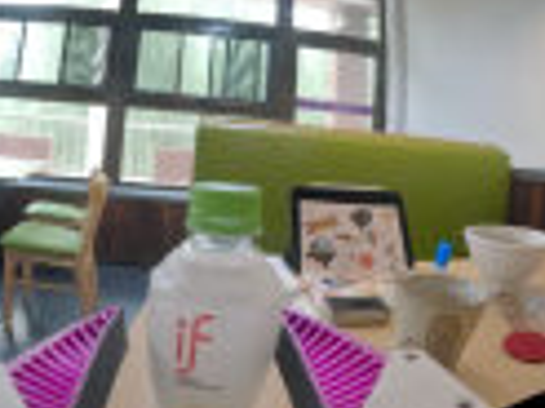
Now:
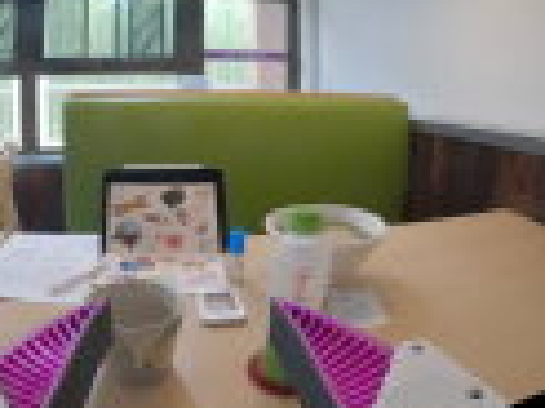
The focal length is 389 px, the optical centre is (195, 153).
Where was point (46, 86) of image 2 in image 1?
[133, 119]
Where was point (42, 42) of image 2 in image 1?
[134, 73]
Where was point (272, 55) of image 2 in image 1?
[359, 108]
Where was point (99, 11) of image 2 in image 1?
[195, 48]
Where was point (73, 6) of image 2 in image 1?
[169, 41]
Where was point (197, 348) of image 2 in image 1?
hidden
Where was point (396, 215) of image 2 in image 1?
hidden
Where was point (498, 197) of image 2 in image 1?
out of view
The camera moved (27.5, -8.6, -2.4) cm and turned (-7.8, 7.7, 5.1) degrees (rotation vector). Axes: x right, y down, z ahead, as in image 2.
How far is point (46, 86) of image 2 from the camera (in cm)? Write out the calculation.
Same point in image 1: (133, 119)
Lens distortion: too large to triangulate
Estimated depth ≈ 302.3 cm
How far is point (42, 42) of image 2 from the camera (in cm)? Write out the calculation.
Same point in image 1: (134, 73)
Lens distortion: too large to triangulate
Estimated depth ≈ 292.9 cm
